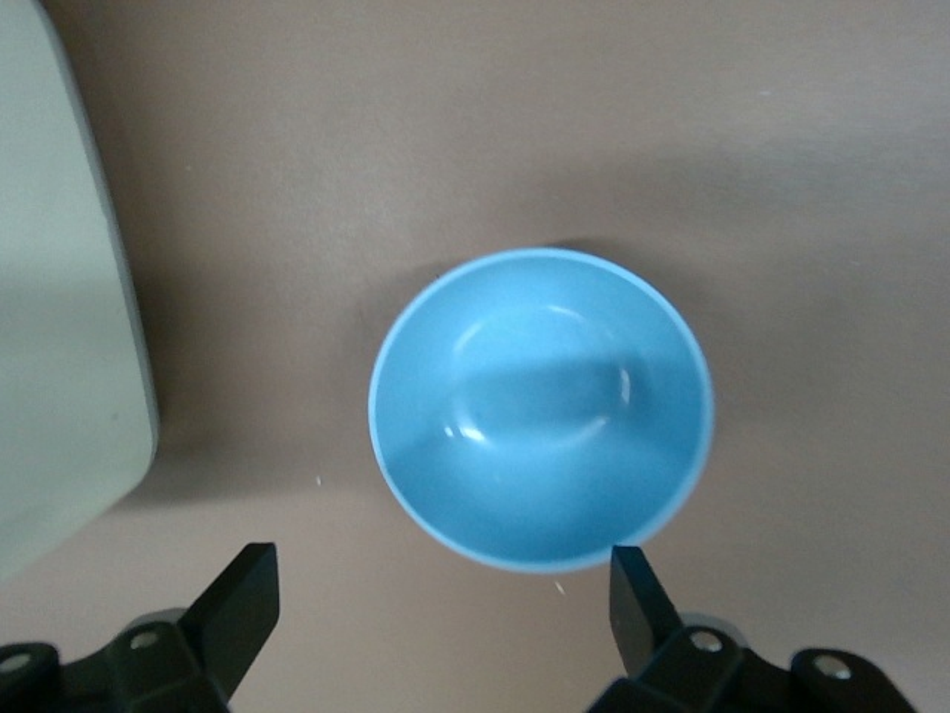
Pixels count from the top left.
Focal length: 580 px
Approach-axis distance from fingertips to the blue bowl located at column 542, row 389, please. 99 mm in the pointing direction.
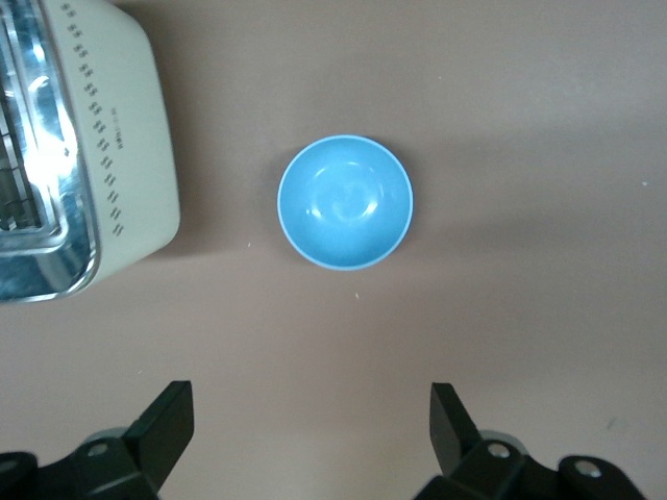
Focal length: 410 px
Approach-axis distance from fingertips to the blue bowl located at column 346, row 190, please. 278 mm in the pointing direction.
